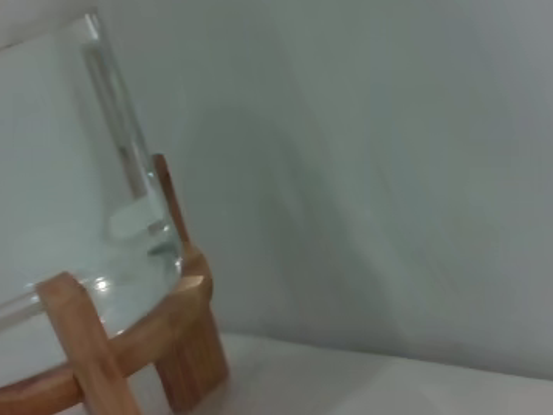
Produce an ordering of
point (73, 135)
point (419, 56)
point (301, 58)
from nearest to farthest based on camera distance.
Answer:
1. point (73, 135)
2. point (419, 56)
3. point (301, 58)

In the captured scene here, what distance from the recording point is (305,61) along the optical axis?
1.579 feet

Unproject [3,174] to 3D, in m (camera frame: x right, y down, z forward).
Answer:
(-0.107, -0.013, 0.370)

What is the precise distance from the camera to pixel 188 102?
54.9cm

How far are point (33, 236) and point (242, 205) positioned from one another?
0.645ft

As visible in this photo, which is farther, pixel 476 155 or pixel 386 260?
pixel 386 260

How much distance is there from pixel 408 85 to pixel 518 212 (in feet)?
0.261

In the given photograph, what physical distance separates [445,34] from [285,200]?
0.494 feet

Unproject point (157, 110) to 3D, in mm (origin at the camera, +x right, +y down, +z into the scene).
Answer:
(-72, -59, 568)

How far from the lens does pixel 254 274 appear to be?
0.581 m

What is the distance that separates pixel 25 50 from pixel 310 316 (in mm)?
263

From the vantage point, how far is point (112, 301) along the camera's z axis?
1.293 feet

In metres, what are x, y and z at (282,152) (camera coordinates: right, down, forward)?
(0.003, -0.031, 0.520)

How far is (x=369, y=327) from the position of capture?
53.9cm

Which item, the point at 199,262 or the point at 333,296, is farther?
the point at 333,296

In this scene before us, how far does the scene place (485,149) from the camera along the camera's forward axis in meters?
0.439

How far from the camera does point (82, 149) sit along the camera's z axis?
384 millimetres

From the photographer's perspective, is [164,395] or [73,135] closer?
[73,135]

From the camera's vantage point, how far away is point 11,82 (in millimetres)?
365

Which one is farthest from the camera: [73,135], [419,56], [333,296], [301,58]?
[333,296]

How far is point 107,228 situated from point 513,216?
191mm

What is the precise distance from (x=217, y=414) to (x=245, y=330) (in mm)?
90

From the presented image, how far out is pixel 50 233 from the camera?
1.249ft
